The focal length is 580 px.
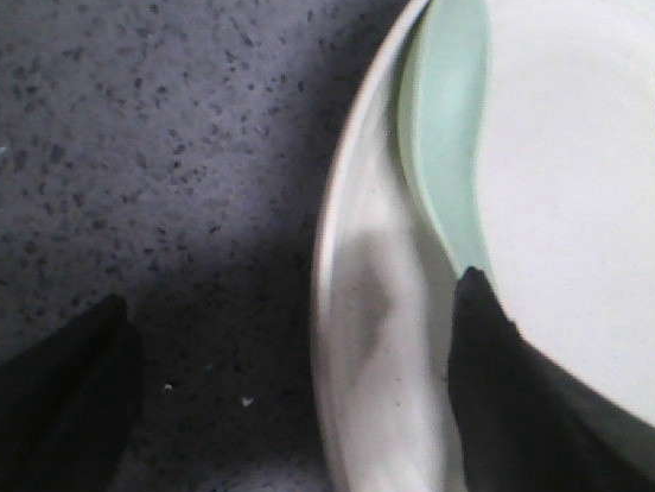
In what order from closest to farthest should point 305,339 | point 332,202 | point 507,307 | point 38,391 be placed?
point 38,391, point 332,202, point 305,339, point 507,307

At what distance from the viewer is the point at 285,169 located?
0.145 m

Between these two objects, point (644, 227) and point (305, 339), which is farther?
point (644, 227)

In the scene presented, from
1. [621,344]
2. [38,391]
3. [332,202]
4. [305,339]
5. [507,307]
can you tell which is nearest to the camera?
[38,391]

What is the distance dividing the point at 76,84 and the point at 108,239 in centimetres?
3.4

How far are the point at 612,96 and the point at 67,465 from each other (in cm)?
18.9

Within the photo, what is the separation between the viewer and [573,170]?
0.189m

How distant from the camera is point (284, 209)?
0.144 meters

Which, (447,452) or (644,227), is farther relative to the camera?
(644,227)

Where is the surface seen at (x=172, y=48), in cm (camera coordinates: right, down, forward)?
(-3.6, -4.6, 13.2)

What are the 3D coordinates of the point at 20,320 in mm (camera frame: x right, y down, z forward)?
(-62, 15, 118)

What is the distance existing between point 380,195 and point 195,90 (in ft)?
0.173

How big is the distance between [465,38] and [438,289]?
6.6 centimetres

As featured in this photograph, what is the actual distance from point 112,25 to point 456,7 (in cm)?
8.0

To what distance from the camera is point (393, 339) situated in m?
0.155

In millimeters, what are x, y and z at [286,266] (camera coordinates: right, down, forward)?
(-10, 5, 144)

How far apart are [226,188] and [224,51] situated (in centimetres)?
3.3

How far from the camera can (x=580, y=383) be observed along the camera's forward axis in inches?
3.44

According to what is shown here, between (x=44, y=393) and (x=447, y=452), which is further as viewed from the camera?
(x=447, y=452)

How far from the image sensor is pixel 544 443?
0.084 m

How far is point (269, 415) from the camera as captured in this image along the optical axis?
142 millimetres

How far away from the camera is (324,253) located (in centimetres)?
11.7

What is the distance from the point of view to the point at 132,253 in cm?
12.8
